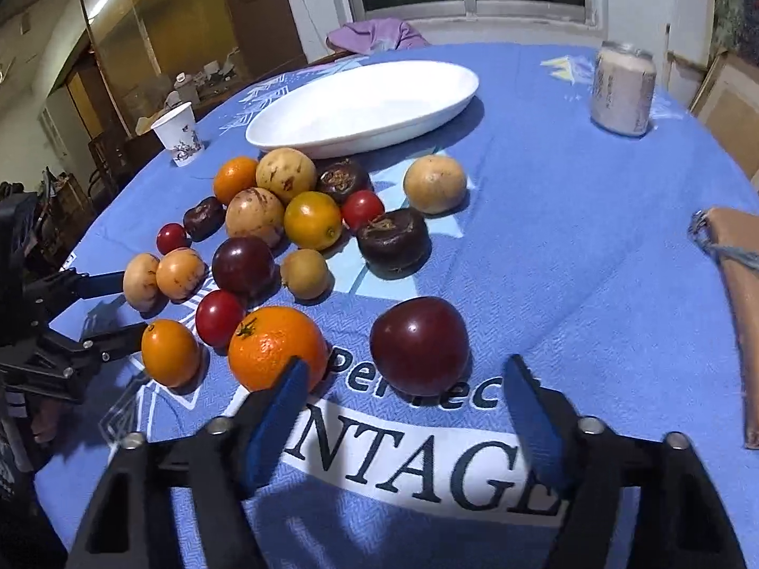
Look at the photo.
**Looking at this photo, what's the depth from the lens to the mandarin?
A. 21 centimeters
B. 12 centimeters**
B. 12 centimeters

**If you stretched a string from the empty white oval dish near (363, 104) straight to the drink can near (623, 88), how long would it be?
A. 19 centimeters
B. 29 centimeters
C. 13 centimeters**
B. 29 centimeters

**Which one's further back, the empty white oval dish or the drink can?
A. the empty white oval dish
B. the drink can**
A. the empty white oval dish

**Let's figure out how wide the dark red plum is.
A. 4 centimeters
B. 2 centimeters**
A. 4 centimeters

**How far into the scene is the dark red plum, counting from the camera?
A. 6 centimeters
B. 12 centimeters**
B. 12 centimeters

